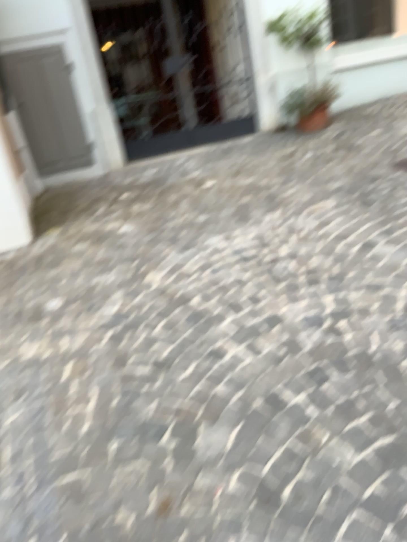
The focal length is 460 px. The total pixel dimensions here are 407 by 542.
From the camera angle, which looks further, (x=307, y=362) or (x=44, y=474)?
(x=307, y=362)

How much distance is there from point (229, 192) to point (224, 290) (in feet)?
5.49

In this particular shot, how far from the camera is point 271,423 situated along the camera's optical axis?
5.56 feet

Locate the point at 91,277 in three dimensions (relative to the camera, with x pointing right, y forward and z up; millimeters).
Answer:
(-714, 2932, -79)

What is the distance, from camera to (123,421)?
1804 millimetres

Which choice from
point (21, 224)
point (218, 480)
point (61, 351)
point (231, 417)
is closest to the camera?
point (218, 480)

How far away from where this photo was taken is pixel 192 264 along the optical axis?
288cm

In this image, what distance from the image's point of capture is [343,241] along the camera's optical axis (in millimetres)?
2820

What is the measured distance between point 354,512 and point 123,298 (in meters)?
1.66

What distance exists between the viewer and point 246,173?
448 cm

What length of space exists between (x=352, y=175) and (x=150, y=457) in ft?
9.93

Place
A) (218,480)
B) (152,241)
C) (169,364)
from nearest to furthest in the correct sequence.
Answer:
(218,480), (169,364), (152,241)

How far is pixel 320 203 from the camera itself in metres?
3.45

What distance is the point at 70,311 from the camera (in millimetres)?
2598

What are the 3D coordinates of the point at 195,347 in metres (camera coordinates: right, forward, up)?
(-0.04, 2.17, -0.39)

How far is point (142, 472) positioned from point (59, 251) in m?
2.16

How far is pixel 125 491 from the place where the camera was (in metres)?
1.52

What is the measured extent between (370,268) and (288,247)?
56 centimetres

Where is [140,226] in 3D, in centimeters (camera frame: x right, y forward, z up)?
(-49, 360, 30)

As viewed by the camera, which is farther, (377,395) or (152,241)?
(152,241)

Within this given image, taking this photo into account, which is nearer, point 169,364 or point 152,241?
point 169,364

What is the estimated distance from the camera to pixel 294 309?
2297mm

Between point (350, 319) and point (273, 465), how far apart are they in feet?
2.81
